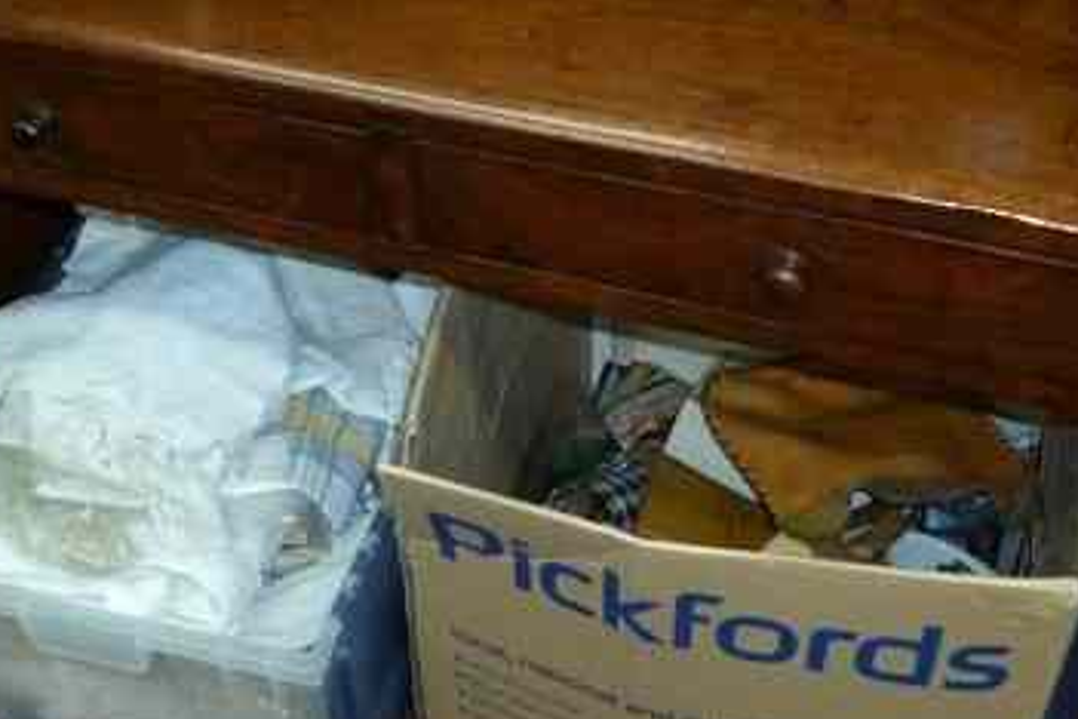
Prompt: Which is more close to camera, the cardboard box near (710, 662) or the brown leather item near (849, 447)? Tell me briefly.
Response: The cardboard box is nearer.

